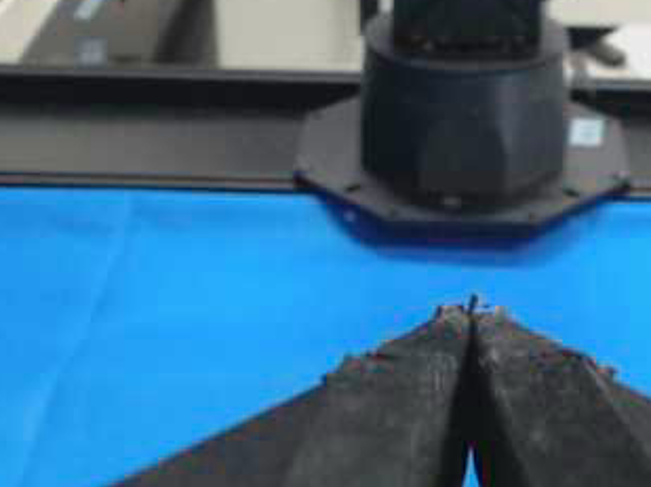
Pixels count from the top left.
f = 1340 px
- which is nearer, the surface at (624, 123) or the surface at (281, 285)
1: the surface at (281, 285)
2: the surface at (624, 123)
- 1: the surface at (281, 285)
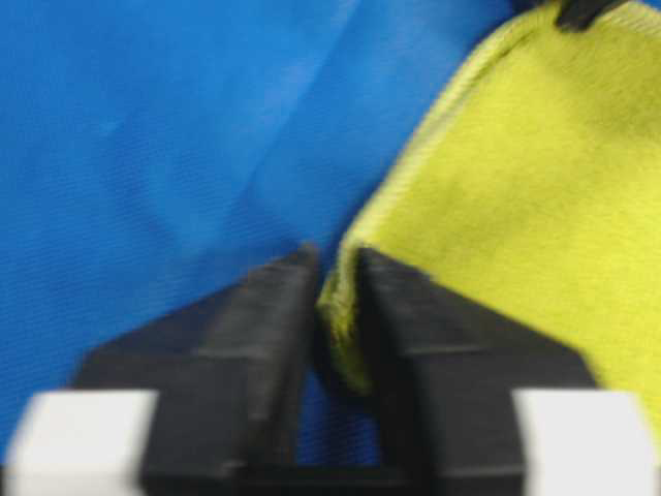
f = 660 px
- which is nearer, the surface at (356, 353) or the surface at (171, 450)
1: the surface at (356, 353)
2: the surface at (171, 450)
- 2: the surface at (171, 450)
